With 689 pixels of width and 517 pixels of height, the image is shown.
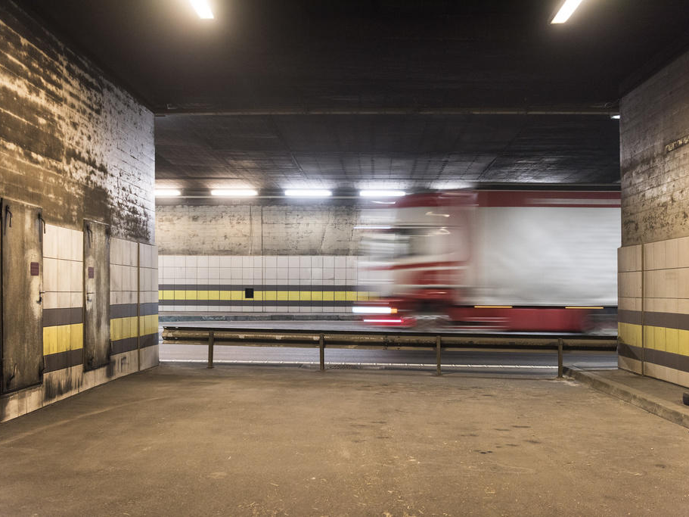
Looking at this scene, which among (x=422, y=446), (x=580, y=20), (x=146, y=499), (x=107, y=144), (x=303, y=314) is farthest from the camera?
(x=303, y=314)

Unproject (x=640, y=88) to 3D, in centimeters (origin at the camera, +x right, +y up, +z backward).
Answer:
(520, 299, -938)

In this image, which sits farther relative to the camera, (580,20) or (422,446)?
(580,20)

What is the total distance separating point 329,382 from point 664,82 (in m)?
7.31

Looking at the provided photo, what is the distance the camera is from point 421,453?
5213 millimetres

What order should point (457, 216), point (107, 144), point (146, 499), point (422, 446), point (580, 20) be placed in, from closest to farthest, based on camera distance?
point (146, 499)
point (422, 446)
point (580, 20)
point (107, 144)
point (457, 216)

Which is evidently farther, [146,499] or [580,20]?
[580,20]

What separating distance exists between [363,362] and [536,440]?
6.12m

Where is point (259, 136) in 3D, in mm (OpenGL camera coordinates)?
(-2095, 2988, -13209)

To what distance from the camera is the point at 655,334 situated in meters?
8.70

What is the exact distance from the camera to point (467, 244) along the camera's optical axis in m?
12.5

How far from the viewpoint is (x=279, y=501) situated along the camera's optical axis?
13.2 feet

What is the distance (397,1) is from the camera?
6722 mm

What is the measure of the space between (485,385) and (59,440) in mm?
6180

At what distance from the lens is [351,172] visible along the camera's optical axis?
17.6 metres

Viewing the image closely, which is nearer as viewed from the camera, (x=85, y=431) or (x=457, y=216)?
(x=85, y=431)

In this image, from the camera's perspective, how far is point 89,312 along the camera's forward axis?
849 centimetres

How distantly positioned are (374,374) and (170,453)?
5.23 metres

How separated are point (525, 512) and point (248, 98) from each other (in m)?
9.00

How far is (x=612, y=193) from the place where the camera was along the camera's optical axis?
13146mm

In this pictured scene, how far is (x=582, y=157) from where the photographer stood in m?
15.3

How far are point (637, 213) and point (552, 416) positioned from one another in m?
4.62

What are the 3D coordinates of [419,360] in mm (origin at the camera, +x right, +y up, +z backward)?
(1704, -2321, -12189)
